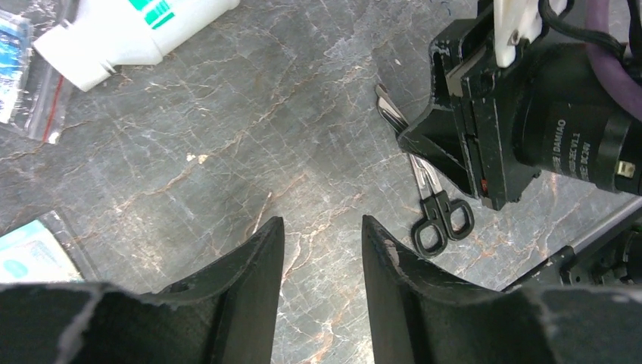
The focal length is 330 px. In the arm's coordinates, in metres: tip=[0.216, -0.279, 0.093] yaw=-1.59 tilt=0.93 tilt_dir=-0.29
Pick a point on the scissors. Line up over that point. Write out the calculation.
Scissors: pixel (437, 205)
Spot straight below the gripper: (282, 210)
Error right in the picture ~ 0.129 m
Error up in the picture ~ 0.000 m
Picture right, in the arm's axes = (cos(yaw), sin(yaw)) = (cos(-1.59), sin(-1.59)) = (-0.019, -1.000)
Picture up, in the arm's axes = (-sin(yaw), cos(yaw)) = (1.000, -0.019)
Move = error right * picture right + error up * picture up = 0.129 * (-0.019, -1.000) + 0.000 * (1.000, -0.019) = (-0.002, -0.129) m
New position = tip + move = (0.216, -0.279) + (-0.002, -0.129) = (0.214, -0.408) m
Distance to move = sqrt((-0.002)**2 + (-0.129)**2) = 0.129 m
Already lined up (within 0.02 m)? 0.129 >= 0.02, so no
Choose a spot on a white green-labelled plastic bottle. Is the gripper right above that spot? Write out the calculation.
White green-labelled plastic bottle: pixel (126, 32)
Spot straight below the gripper: (282, 210)
Error right in the picture ~ -0.086 m
Error up in the picture ~ 0.092 m
Picture right, in the arm's axes = (cos(yaw), sin(yaw)) = (cos(-1.59), sin(-1.59)) = (-0.019, -1.000)
Picture up, in the arm's axes = (-sin(yaw), cos(yaw)) = (1.000, -0.019)
Move = error right * picture right + error up * picture up = -0.086 * (-0.019, -1.000) + 0.092 * (1.000, -0.019) = (0.094, 0.084) m
New position = tip + move = (0.216, -0.279) + (0.094, 0.084) = (0.310, -0.195) m
Distance to move = sqrt(0.094**2 + 0.084**2) = 0.126 m
Lined up (within 0.02 m)? 0.126 >= 0.02, so no
